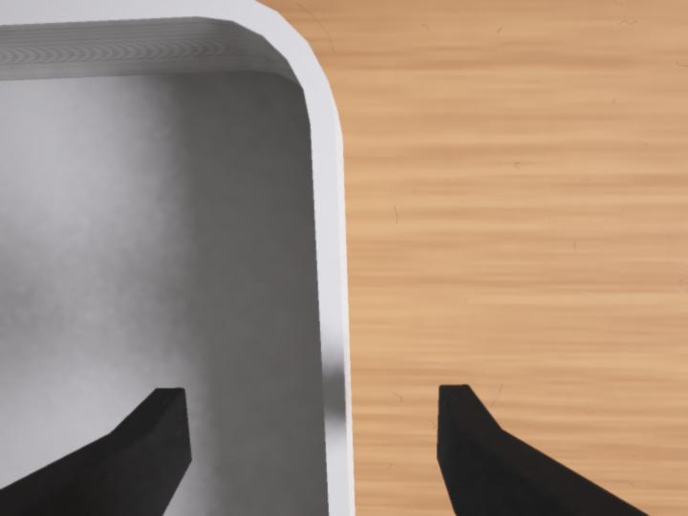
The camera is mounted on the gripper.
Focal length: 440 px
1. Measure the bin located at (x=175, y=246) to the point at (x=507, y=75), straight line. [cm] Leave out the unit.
16.2
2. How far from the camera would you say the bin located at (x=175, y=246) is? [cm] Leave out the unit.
19.8
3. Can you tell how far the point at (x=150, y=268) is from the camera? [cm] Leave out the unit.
20.1
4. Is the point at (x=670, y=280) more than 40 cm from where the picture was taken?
no
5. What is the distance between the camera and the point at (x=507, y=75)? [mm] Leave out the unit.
183
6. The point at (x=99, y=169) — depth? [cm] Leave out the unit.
19.2
